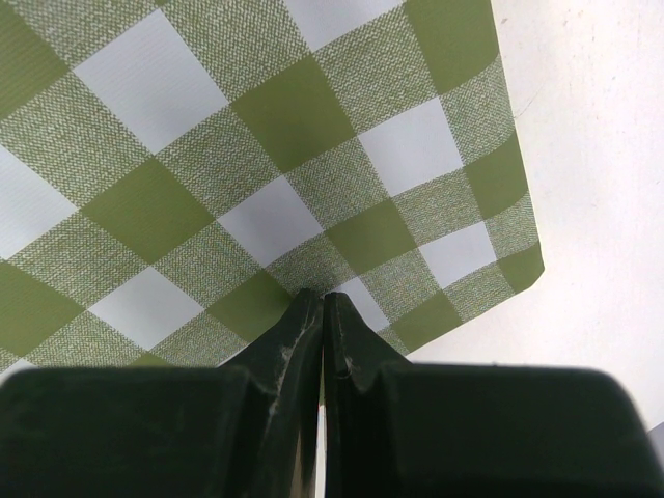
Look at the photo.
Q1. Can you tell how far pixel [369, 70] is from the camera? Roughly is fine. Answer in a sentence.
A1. Its depth is about 105 mm.

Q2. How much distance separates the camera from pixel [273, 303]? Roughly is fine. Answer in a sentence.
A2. I'd say 142 mm.

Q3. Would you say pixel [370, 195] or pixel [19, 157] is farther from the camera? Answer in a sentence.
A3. I'd go with pixel [370, 195].

